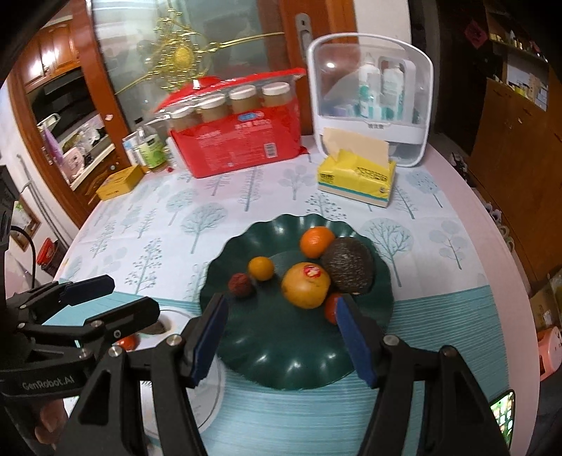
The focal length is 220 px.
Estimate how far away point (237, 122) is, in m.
0.38
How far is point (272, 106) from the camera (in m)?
0.37
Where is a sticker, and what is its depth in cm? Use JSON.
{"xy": [312, 270], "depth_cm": 22.2}
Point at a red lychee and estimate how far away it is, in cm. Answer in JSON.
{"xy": [241, 285], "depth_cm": 25.7}
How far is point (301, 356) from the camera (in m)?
0.21
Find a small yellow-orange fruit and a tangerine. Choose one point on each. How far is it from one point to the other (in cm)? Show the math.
Small yellow-orange fruit: at (261, 268), depth ~ 26.5 cm
Tangerine: at (316, 241), depth ~ 26.8 cm
Difference across the image ~ 7.7 cm
Depth difference = 26.8 - 26.5 = 0.3 cm
Straight-line distance = sqrt(difference across the image**2 + depth difference**2) = sqrt(7.7**2 + 0.3**2) = 7.7 cm
